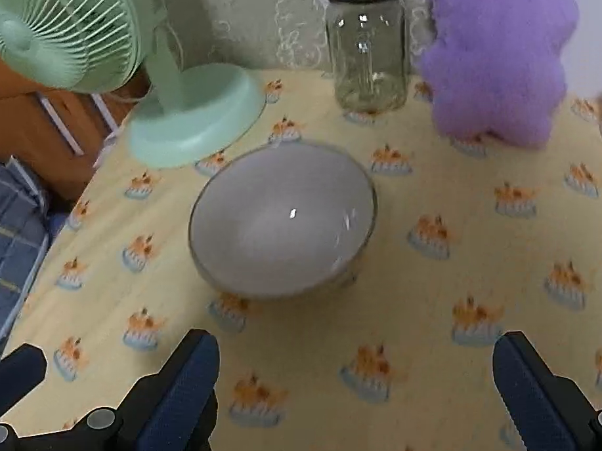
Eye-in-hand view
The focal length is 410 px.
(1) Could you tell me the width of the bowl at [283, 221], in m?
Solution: 0.124
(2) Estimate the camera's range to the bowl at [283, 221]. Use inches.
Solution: 11.8
